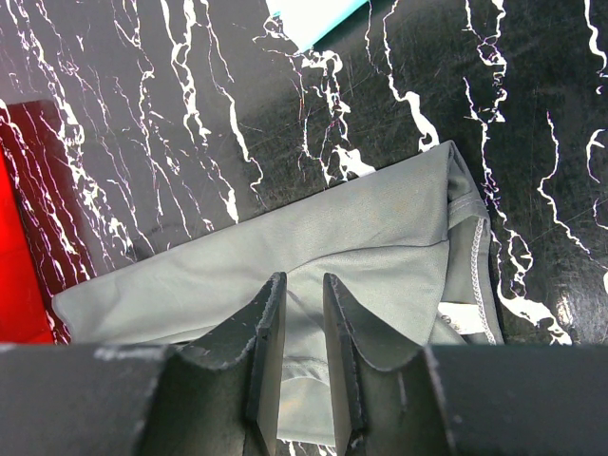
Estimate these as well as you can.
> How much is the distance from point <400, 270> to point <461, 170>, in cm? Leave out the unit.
7.4
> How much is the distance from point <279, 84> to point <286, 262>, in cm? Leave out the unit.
13.9
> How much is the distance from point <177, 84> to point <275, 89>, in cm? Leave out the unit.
10.6
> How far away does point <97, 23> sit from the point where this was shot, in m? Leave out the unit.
0.359
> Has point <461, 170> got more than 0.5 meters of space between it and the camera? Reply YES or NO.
NO
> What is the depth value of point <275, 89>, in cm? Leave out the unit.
28.0
